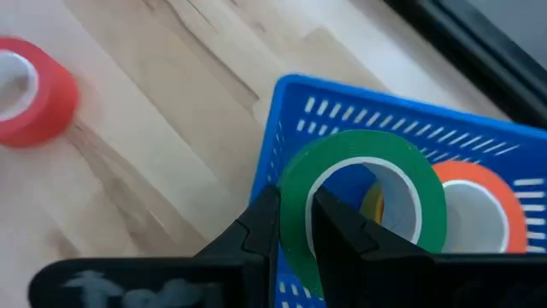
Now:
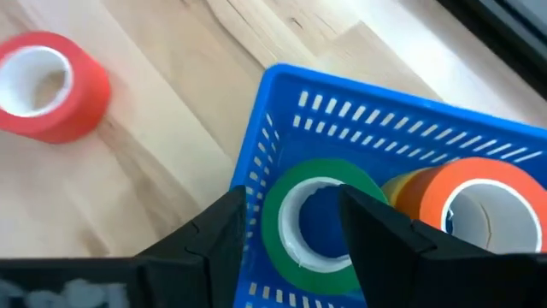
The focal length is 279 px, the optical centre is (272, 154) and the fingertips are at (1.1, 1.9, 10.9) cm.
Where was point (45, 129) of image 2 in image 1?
[9, 134]
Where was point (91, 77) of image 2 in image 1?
[57, 81]
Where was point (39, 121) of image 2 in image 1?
[3, 126]
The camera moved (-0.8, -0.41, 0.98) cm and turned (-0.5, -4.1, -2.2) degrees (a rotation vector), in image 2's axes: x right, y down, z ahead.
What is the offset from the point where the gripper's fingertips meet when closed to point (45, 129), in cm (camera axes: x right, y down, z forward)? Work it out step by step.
In image 1: (9, 134)
Lens distortion: small
Without the rotation = (9, 134) rotated by (0.5, 4.1, 2.2) degrees = (45, 124)
Disparity in y = 124 - 129 = -5 px, too small to triangulate
Estimated depth: about 15.1 cm
Right of the camera: about -12.5 cm
Down from the camera: about -1.3 cm
From the fingertips = (right, down, depth) - fingertips = (-12.5, -1.3, 15.1) - (1.1, 1.9, 10.9) = (-13.6, -3.2, 4.2) cm
Would the fingertips close on that exact spot? no
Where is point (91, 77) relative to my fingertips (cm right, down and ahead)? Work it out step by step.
In image 1: (57, 81)
Lens distortion: small
Without the rotation = (57, 81) rotated by (0.5, 4.1, 2.2) degrees = (90, 75)
Disparity in y = 75 - 77 = -2 px, too small to triangulate
Estimated depth: about 16.0 cm
Right of the camera = (x - centre x) * depth / focal length = (91 - 272) * 16.0 / 279 = -10.4 cm
Down from the camera = (y - centre y) * depth / focal length = (77 - 154) * 16.0 / 279 = -4.4 cm
From the fingertips = (right, down, depth) - fingertips = (-10.4, -4.4, 16.0) - (1.1, 1.9, 10.9) = (-11.5, -6.3, 5.1) cm
Would the fingertips close on that exact spot? no
